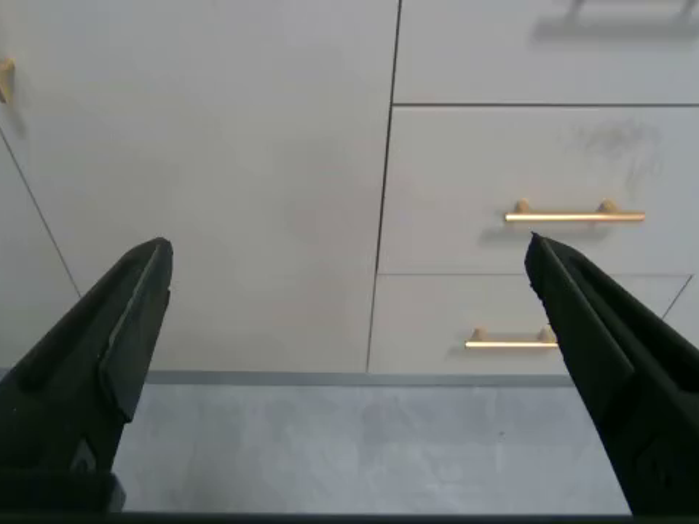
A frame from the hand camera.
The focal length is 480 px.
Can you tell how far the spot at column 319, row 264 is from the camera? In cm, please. 67.0 centimetres or so.
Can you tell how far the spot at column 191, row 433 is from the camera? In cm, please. 76.5 centimetres or so.
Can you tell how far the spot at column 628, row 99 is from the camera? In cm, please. 51.9 centimetres or so.
